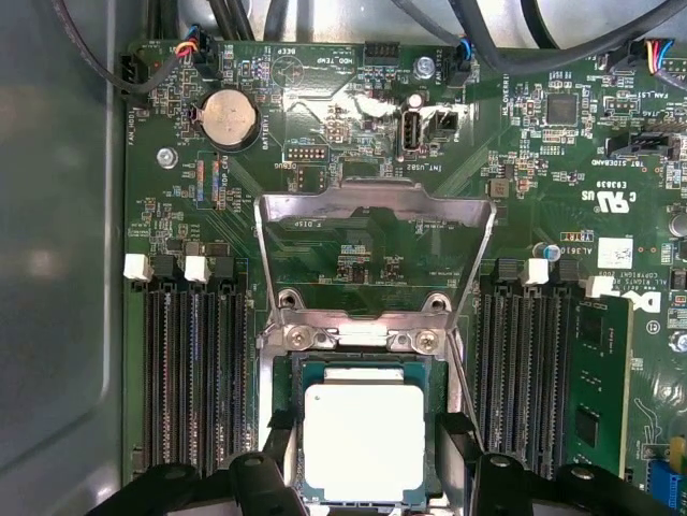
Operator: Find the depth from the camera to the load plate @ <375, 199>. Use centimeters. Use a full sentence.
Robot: The estimated depth of the load plate @ <375, 199> from the camera is 15.8 centimetres.
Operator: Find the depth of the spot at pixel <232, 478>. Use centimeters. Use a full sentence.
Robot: The estimated depth of the spot at pixel <232, 478> from the camera is 10.0 centimetres.
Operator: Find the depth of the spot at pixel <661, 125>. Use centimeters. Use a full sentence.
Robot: The estimated depth of the spot at pixel <661, 125> from the camera is 15.7 centimetres.
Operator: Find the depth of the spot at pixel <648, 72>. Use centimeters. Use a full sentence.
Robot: The estimated depth of the spot at pixel <648, 72> from the camera is 14.3 centimetres.
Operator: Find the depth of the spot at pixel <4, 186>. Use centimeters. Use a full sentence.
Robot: The estimated depth of the spot at pixel <4, 186> from the camera is 10.7 centimetres.
